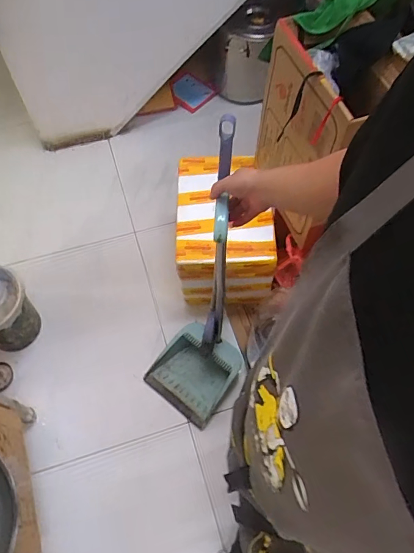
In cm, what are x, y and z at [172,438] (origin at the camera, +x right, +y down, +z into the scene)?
(-11.1, 52.0, 133.0)

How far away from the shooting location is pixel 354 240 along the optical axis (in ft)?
0.904

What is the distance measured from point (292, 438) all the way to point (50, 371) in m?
1.261

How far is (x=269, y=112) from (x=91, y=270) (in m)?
0.794

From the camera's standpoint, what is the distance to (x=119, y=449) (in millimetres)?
1306

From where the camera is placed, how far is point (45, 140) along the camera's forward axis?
6.084ft

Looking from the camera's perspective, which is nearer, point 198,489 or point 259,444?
point 259,444

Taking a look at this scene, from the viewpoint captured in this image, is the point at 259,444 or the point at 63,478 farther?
the point at 63,478

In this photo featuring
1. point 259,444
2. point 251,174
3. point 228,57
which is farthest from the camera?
point 228,57

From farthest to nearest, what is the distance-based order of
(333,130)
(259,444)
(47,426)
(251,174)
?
(47,426), (333,130), (251,174), (259,444)

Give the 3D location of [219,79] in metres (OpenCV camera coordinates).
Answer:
(0.059, -0.927, 1.960)

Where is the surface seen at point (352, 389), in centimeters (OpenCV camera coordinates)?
(9.2, 7.2, 26.3)

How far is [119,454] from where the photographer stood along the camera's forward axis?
51.00 inches

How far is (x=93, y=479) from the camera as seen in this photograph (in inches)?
49.50

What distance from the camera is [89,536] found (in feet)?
3.899

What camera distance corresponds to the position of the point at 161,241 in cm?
165.1

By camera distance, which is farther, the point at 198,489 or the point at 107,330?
the point at 107,330

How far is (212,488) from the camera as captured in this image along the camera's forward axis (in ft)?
4.194

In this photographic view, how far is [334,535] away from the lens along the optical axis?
0.976ft

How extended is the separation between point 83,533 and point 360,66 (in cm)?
140.8

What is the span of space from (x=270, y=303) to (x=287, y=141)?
43.3 centimetres

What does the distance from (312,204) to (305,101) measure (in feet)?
1.341

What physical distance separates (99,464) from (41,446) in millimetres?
242
